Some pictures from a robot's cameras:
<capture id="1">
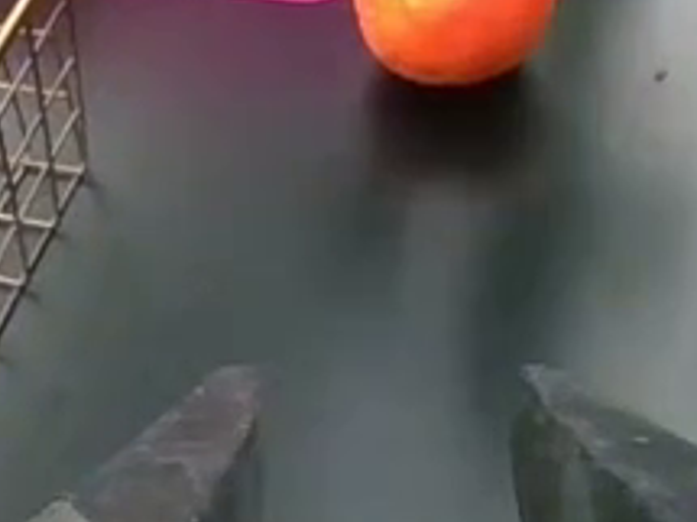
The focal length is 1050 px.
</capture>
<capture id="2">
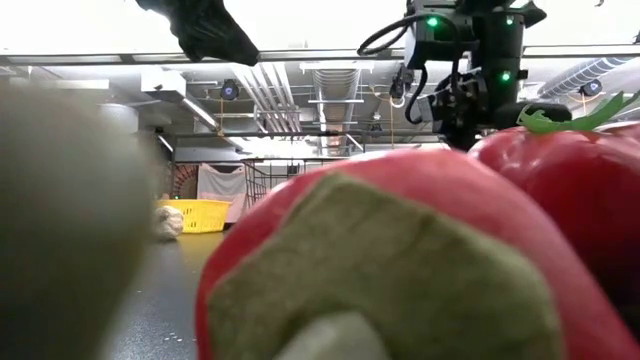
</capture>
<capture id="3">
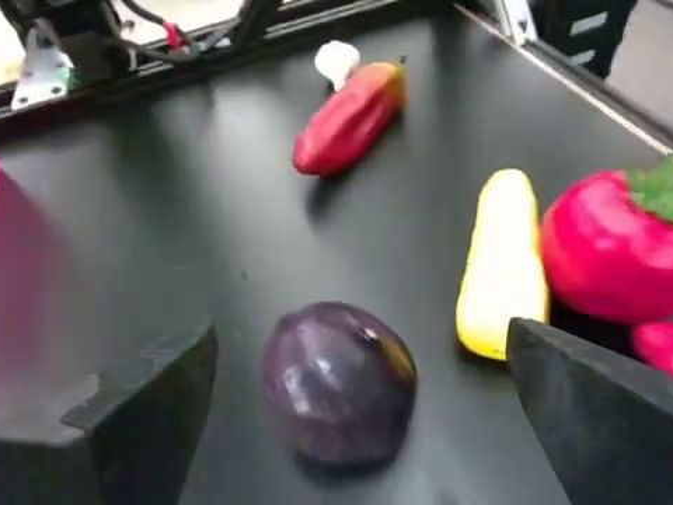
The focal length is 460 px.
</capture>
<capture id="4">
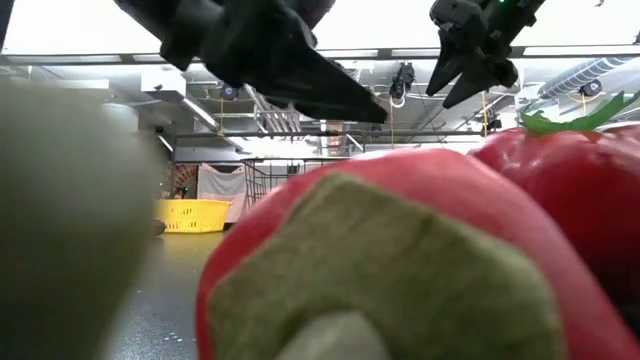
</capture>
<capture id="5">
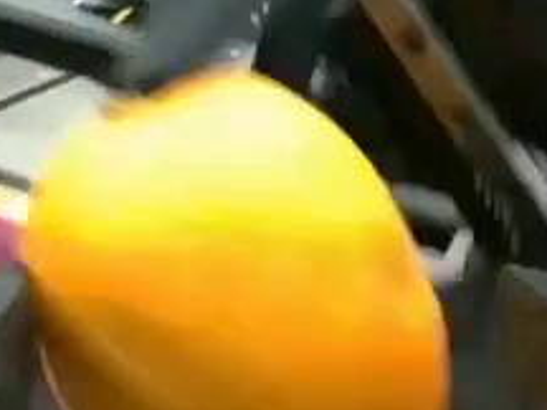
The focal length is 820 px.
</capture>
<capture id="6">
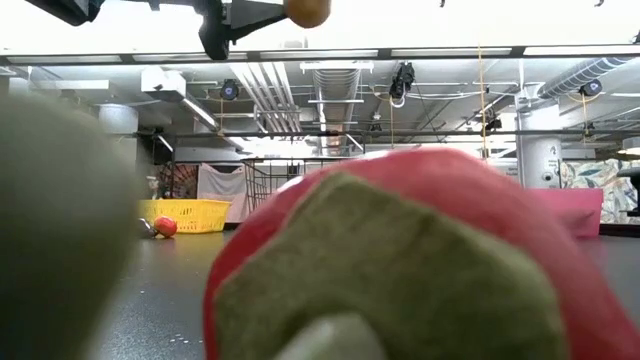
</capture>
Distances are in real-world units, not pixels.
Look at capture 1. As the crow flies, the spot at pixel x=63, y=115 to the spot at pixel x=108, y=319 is 11.2 cm.
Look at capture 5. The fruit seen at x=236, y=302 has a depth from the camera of 9.9 cm.
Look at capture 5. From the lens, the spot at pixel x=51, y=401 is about 52.3 cm away.
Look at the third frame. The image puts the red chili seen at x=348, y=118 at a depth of 32.4 cm.
